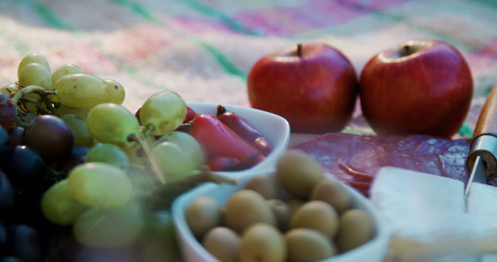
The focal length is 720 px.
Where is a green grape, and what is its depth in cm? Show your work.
Pixel: (109, 226)
Edges: (73, 233), (143, 220)
Span in the image = sqrt((143 - 73)^2 + (233 - 220)^2) = 71 px
Real span: about 2.9 cm
Distance = focal length * real span / span in the image = 720 * 2.9 / 71 = 29.4 cm
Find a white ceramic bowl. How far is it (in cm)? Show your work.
Pixel: (260, 124)
Edges: (134, 112), (287, 146)
Span in the image = sqrt((287 - 134)^2 + (146 - 112)^2) = 157 px
Real span: about 8.5 cm
Distance = focal length * real span / span in the image = 720 * 8.5 / 157 = 39.0 cm
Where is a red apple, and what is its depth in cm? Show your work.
Pixel: (417, 89)
Edges: (360, 97), (471, 82)
Span in the image = sqrt((471 - 360)^2 + (97 - 82)^2) = 112 px
Real span: about 7.7 cm
Distance = focal length * real span / span in the image = 720 * 7.7 / 112 = 49.5 cm
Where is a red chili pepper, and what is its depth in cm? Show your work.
Pixel: (222, 140)
Edges: (193, 122), (260, 161)
Span in the image = sqrt((260 - 193)^2 + (161 - 122)^2) = 78 px
Real span: about 3.9 cm
Distance = focal length * real span / span in the image = 720 * 3.9 / 78 = 36.0 cm
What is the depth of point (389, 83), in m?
0.491
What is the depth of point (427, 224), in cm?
30.8
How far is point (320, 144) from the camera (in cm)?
44.8
